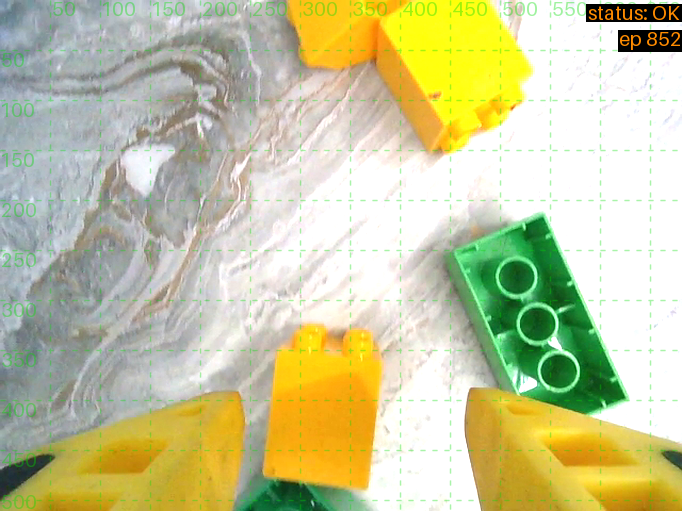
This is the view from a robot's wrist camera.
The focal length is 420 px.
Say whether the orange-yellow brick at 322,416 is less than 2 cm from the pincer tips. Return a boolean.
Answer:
false
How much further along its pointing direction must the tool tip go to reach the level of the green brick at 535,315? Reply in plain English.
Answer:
In the gripper's forward direction, the gap from the tips to the green brick at 535,315 measures 4.7 cm.
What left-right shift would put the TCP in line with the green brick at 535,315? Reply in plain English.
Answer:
With respect to the gripper tips, the lateral displacement of the green brick at 535,315 is 6.0 cm to the right.
